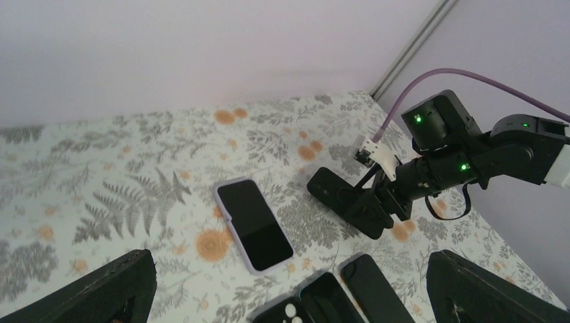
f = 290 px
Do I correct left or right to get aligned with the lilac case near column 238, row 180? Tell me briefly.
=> Left, I think.
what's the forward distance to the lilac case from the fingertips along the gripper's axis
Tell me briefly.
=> 0.351 m more.
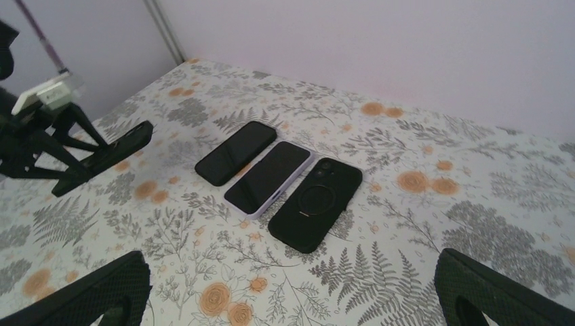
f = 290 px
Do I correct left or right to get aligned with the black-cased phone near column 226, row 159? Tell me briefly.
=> Left, I think.
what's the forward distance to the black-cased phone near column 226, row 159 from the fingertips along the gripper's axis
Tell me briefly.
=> 0.388 m more.
